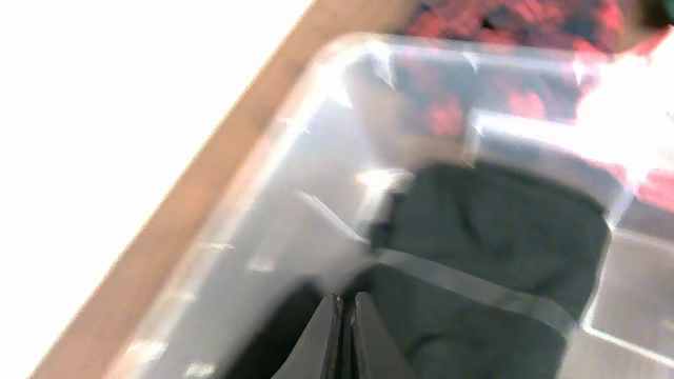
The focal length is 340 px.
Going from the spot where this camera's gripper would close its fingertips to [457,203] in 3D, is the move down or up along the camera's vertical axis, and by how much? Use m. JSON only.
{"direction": "up", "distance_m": 0.025}

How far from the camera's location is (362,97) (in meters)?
0.233

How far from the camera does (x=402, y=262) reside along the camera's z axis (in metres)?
0.215

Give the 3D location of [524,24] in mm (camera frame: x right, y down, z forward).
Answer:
(199, -178, 364)

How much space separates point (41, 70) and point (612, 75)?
0.401m

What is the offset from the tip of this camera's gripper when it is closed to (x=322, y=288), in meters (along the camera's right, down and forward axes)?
(-0.011, 0.035, 0.143)

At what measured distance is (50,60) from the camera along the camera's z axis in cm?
28.8

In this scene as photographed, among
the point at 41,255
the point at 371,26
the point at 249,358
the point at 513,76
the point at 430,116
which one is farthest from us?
the point at 371,26

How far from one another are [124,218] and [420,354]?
0.346m

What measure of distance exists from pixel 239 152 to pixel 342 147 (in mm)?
203

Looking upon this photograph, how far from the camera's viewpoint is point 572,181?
0.659 feet

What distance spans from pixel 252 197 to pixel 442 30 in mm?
335

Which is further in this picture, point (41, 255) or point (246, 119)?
point (246, 119)

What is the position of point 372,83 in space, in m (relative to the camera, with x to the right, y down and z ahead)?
(0.021, -0.069, 0.222)

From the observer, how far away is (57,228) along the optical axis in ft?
1.058

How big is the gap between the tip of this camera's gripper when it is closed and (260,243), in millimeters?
110

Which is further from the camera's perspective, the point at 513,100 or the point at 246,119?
the point at 246,119

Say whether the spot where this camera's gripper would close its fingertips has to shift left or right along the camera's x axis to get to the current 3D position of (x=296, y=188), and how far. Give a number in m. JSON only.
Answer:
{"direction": "left", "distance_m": 0.025}

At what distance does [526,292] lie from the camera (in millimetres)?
182

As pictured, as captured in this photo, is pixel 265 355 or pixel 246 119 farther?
pixel 246 119

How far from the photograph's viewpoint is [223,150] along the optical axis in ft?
1.354

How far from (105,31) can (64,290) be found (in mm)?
258

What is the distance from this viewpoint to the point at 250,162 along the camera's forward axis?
391 mm

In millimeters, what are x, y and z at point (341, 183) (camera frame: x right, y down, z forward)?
(2, -5, 250)

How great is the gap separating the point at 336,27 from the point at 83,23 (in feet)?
0.967

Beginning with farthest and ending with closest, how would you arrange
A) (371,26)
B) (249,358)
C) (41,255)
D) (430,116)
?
(371,26), (41,255), (430,116), (249,358)

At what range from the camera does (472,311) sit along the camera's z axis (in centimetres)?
18.4
